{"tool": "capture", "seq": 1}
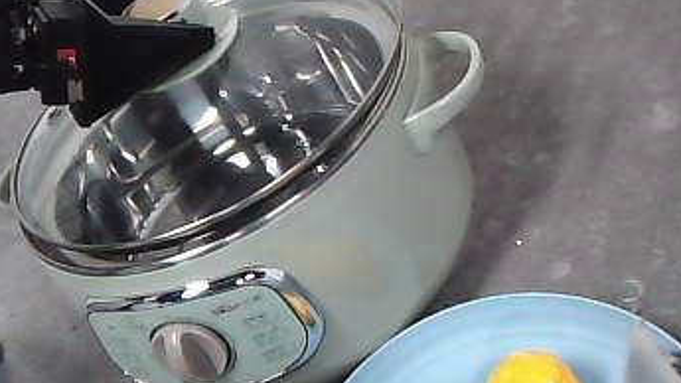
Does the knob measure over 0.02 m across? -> yes
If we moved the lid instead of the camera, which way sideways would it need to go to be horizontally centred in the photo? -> right
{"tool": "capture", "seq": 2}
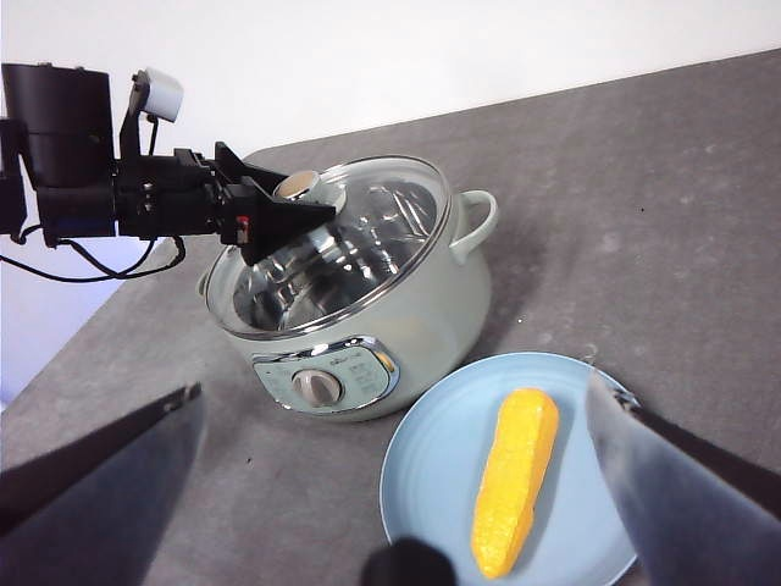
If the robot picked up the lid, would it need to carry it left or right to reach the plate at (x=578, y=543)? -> right
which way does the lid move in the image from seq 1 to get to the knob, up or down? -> down
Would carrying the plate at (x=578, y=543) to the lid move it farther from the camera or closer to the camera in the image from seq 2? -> farther
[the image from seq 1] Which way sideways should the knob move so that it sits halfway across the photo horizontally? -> right
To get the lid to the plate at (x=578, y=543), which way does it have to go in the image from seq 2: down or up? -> down
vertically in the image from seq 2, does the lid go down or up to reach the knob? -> down
